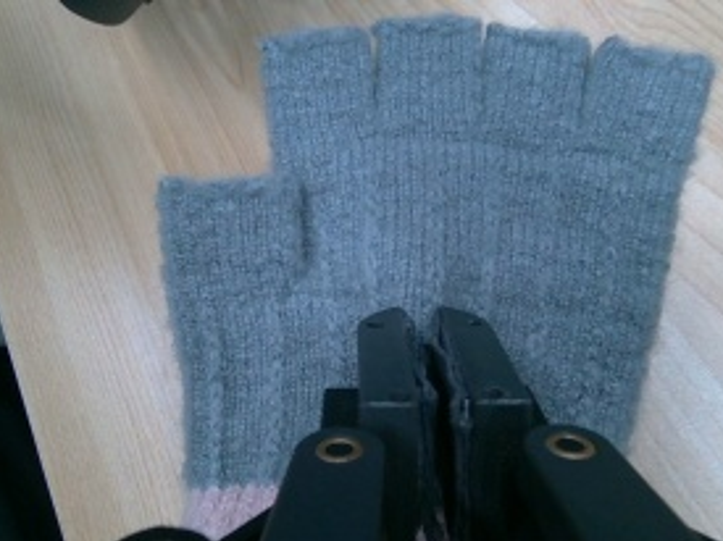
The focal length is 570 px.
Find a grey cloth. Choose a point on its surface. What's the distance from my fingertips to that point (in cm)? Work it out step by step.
Where the fingertips would meet: pixel (415, 348), depth ≈ 11.2 cm
Grey cloth: pixel (469, 190), depth ≈ 11.0 cm
Forward = object depth − fingertip depth = 11.0 − 11.2 = -0.2 cm
Right of the fingertips ≈ 1.0 cm
Down from the fingertips ≈ -3.0 cm
Straight-line distance = √(forward² + right² + down²) = √((-0.2)² + 1.0² + (-3.0)²) = 3.2 cm
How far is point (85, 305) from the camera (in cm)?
21.4
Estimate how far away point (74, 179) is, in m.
0.232
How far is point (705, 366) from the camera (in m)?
0.178
